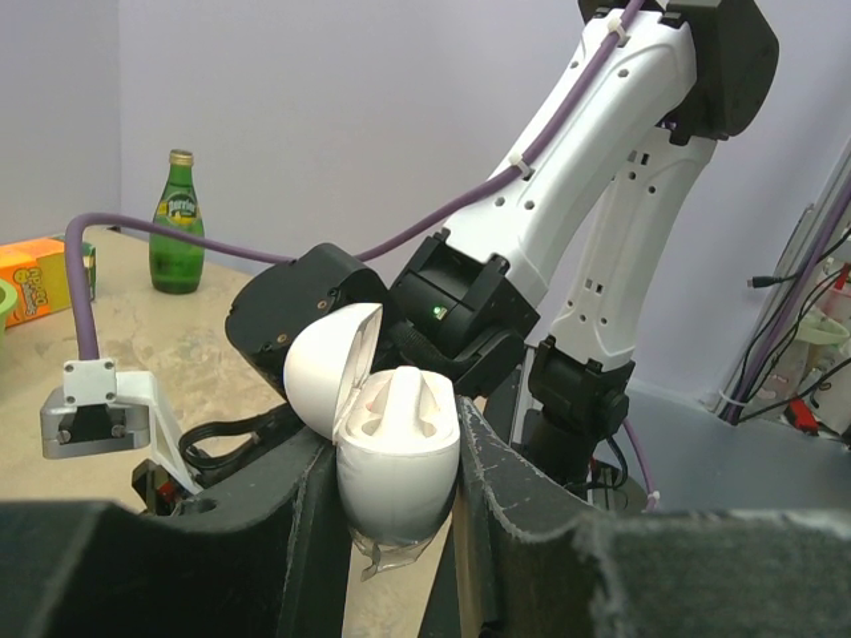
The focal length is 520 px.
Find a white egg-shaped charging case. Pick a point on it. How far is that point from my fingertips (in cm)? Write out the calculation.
Where the fingertips would meet: at (405, 409), depth: about 14.8 cm
White egg-shaped charging case: at (391, 419), depth: about 10.2 cm
Forward = object depth - fingertip depth = 10.2 - 14.8 = -4.6 cm
Right of the fingertips: about 0.0 cm
Down from the fingertips: about -0.6 cm
Straight-line distance = sqrt(forward^2 + right^2 + down^2) = sqrt((-4.6)^2 + 0.0^2 + (-0.6)^2) = 4.6 cm
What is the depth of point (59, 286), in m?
0.582
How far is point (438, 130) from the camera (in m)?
0.721
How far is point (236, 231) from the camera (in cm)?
85.5
